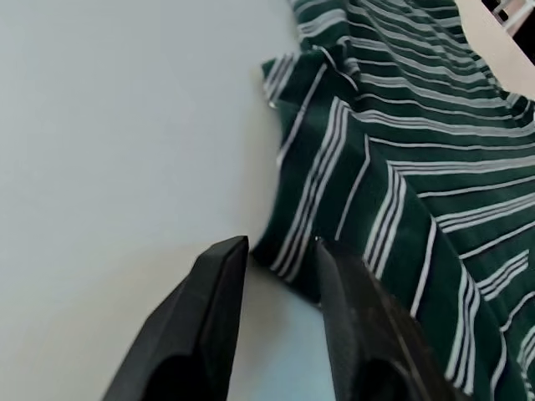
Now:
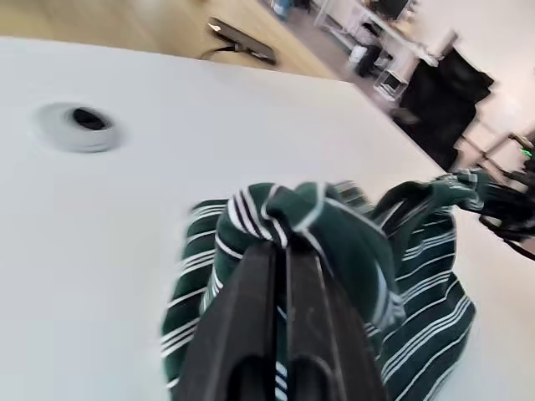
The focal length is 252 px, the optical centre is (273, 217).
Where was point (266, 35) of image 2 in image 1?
out of view
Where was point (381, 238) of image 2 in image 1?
on the gripper
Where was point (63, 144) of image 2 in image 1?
out of view
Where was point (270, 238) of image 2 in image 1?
moved
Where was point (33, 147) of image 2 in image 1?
out of view
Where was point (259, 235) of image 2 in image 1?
moved
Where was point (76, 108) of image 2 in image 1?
out of view
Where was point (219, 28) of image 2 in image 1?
out of view
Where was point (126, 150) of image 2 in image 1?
out of view
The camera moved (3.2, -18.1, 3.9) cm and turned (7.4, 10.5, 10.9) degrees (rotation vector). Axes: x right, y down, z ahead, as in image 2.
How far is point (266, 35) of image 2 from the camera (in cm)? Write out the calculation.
Same point in image 1: out of view, so can't triangulate
Depth by eye ≈ 58.1 cm
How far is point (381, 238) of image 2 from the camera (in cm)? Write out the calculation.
Same point in image 1: it moves with the camera, so can't triangulate
Depth by eye ≈ 10.1 cm
